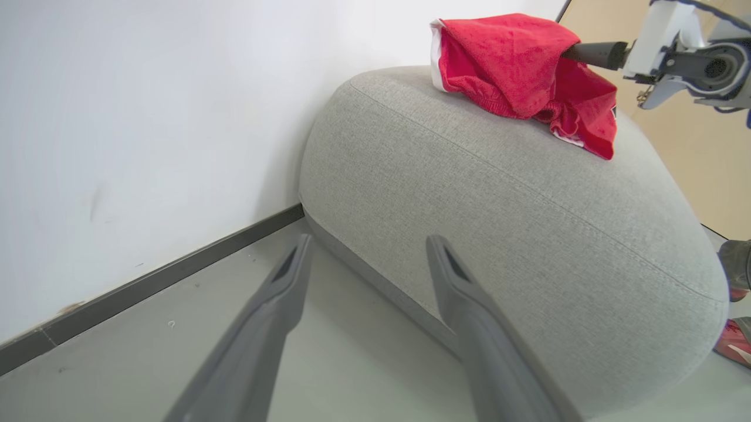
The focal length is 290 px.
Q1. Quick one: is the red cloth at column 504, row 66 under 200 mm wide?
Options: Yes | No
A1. Yes

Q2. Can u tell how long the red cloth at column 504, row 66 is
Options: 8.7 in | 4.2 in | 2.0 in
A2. 8.7 in

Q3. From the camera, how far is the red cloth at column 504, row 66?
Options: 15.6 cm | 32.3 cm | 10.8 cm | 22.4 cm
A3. 32.3 cm

